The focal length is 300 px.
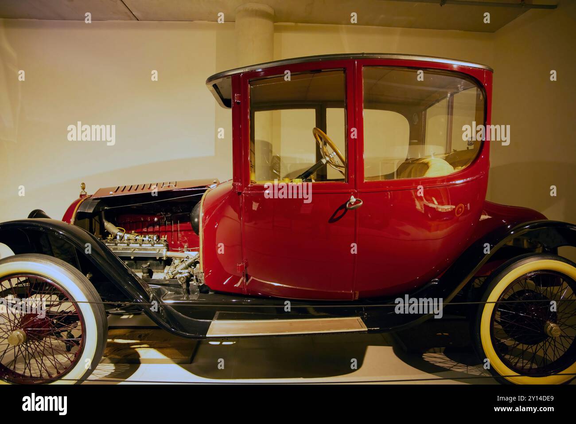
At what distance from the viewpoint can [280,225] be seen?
184 centimetres

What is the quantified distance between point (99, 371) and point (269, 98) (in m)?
2.07

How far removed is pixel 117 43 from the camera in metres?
3.61

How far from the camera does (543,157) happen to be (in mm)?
3148

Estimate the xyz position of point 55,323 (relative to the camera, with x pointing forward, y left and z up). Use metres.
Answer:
(1.93, 1.49, -0.72)

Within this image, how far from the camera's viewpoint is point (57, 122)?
3.66 metres

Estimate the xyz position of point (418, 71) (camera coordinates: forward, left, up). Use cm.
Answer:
(178, -77, 83)

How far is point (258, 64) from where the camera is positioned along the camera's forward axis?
5.79 ft

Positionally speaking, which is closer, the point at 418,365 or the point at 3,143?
the point at 418,365

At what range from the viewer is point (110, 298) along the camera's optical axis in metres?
1.96

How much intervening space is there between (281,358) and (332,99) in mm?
1804

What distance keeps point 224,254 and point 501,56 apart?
4.03 metres

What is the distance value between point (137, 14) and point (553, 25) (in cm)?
441

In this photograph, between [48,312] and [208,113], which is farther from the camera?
[208,113]

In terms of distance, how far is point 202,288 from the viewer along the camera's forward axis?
206 cm

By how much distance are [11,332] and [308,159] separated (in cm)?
203

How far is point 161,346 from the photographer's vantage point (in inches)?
87.4

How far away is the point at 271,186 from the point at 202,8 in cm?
272

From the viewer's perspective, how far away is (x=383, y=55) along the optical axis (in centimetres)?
170

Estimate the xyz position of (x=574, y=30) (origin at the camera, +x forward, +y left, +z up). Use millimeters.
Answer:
(2811, -2674, 1690)

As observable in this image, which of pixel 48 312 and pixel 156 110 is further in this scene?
pixel 156 110
